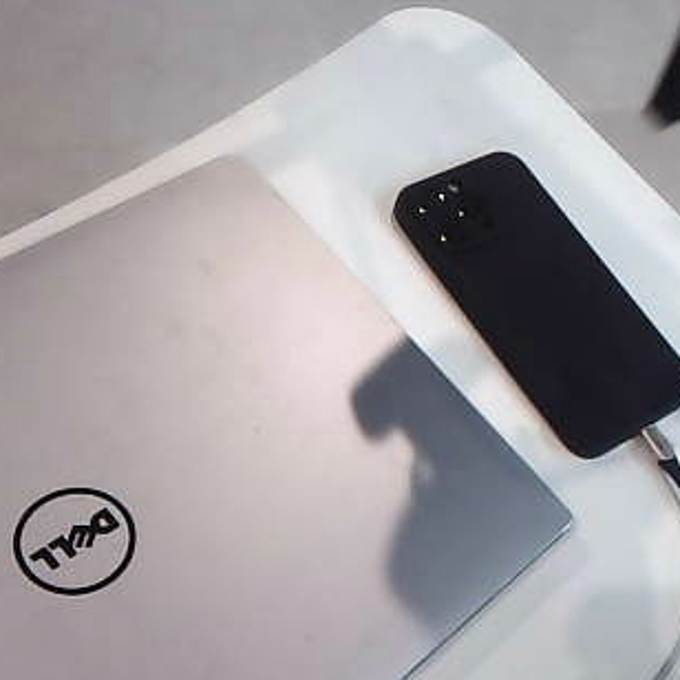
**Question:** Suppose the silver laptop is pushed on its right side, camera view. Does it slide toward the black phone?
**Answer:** No

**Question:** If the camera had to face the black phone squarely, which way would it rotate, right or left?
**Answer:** Right

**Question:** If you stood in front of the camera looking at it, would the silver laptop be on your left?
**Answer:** No

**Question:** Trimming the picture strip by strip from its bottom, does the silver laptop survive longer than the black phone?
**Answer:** No

